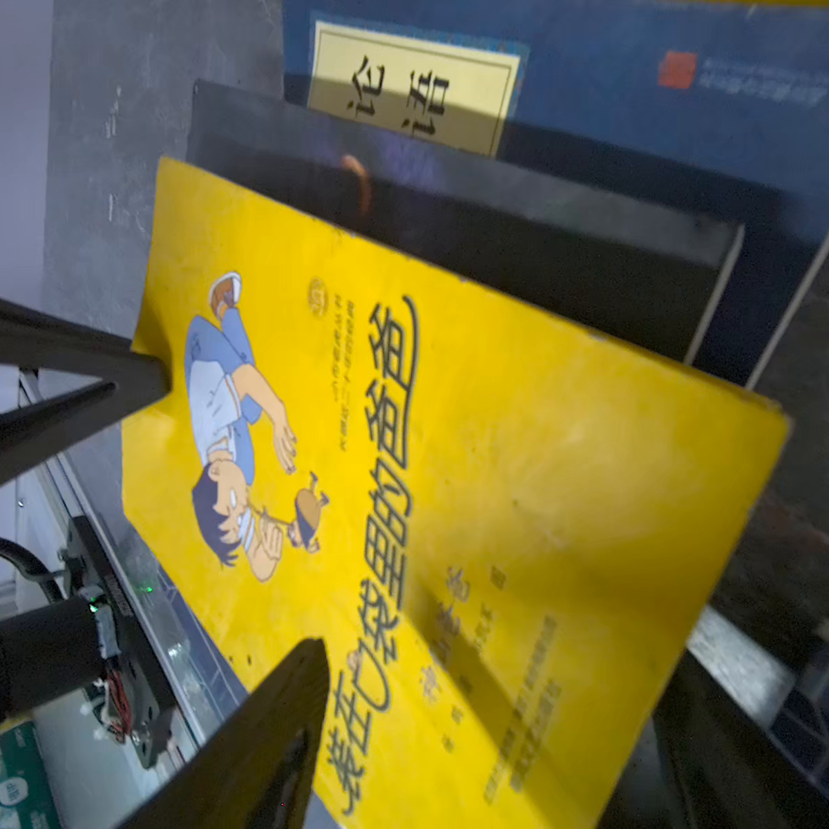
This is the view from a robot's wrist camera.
(1) In which direction and by how much should the end effector translate sideways to align with the black book seen at (533, 237) in centimetres?
Solution: right 1.0 cm
(2) on the wrist cam picture how far up or down is the black book seen at (533, 237) from where the fingers aim
I need it in centimetres.
Solution: up 7.3 cm
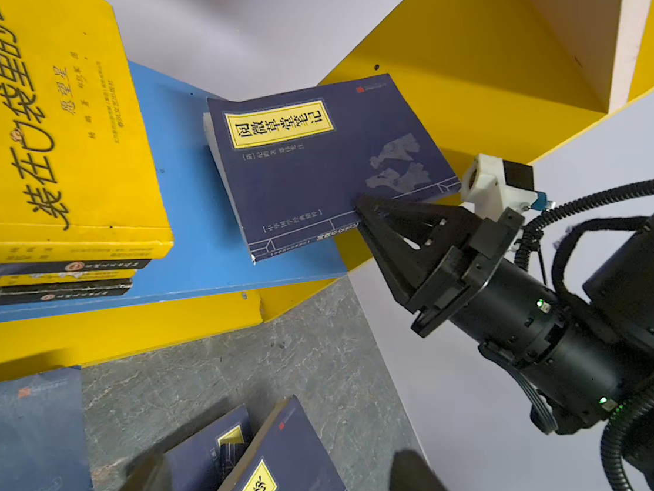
(3) In which direction and by how much should the end effector translate sideways to align with the pale-yellow title label in centimetres?
Solution: right 0.8 cm
(4) on the wrist cam picture how far up or down is the pale-yellow title label from where the fingers aim
I need it in centimetres.
Solution: up 3.0 cm
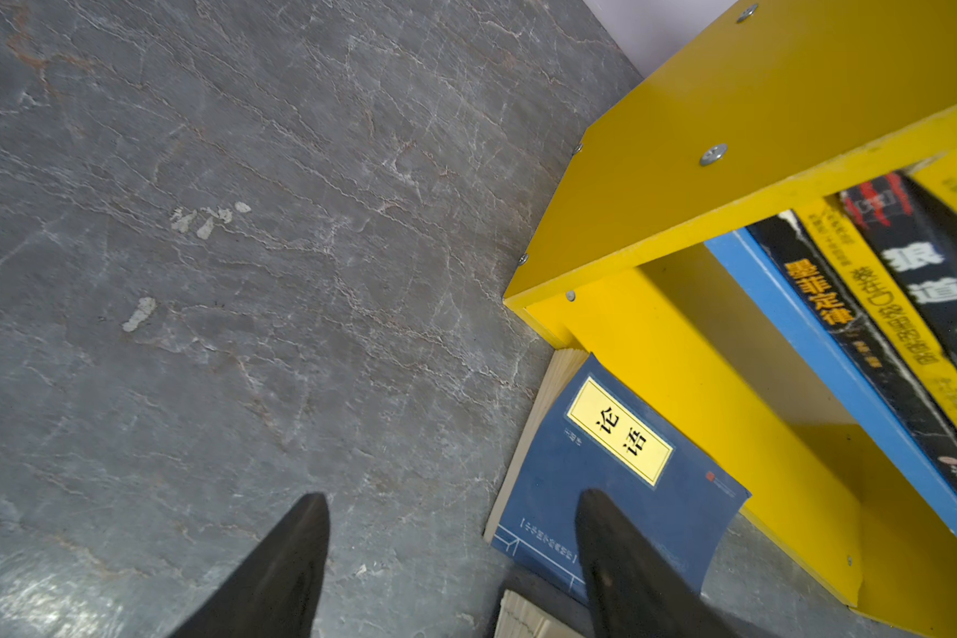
(5) In which direction and by how much should the end effector translate sideways to align with the navy book in centimetres?
Solution: right 12.3 cm
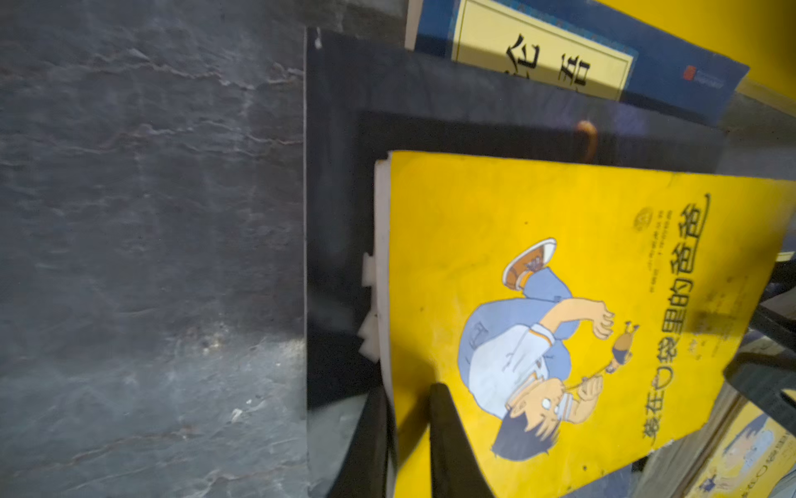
(6) In which direction and by how much should the end effector translate sideways to align with the pale-yellow label seen at (671, 64) in centimetres?
Solution: right 12.8 cm
